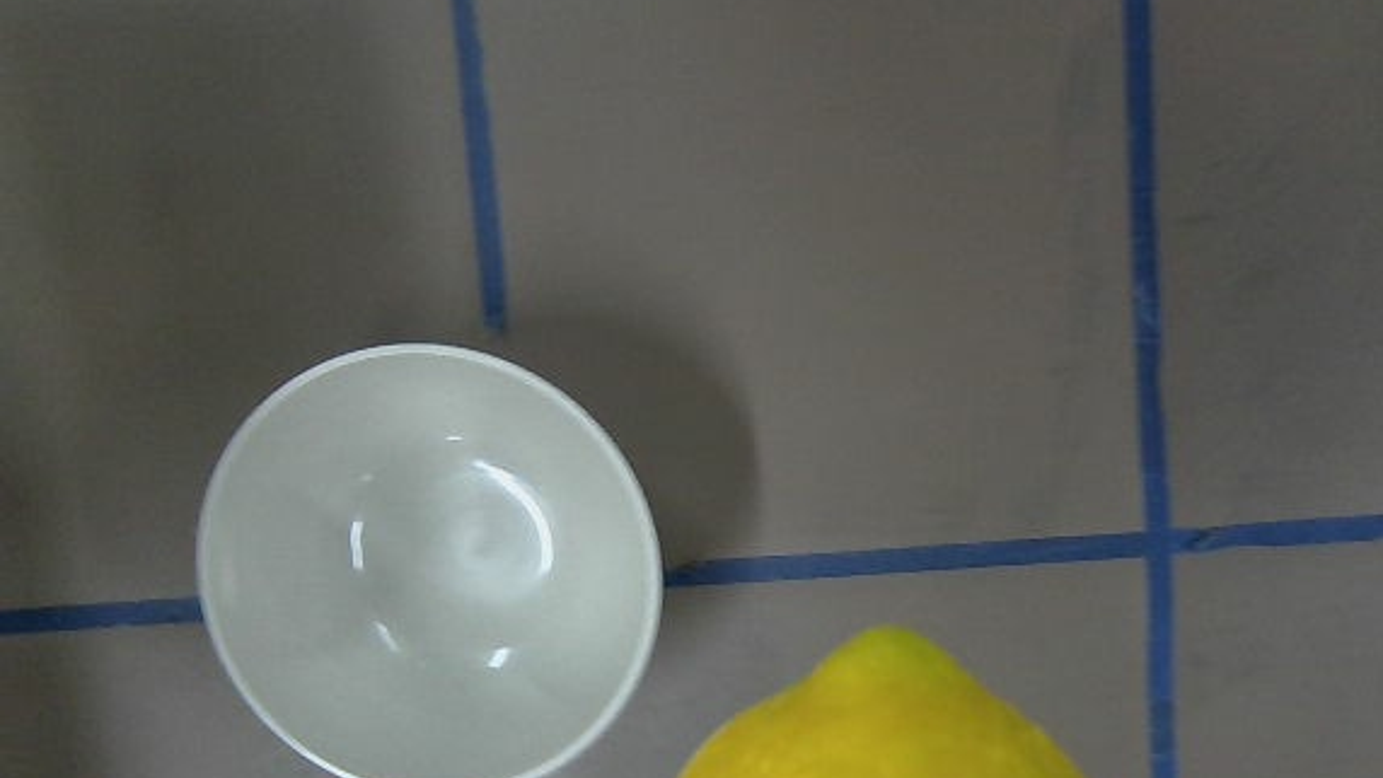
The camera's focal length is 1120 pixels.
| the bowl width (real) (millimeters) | 152 |
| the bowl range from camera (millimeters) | 425 |
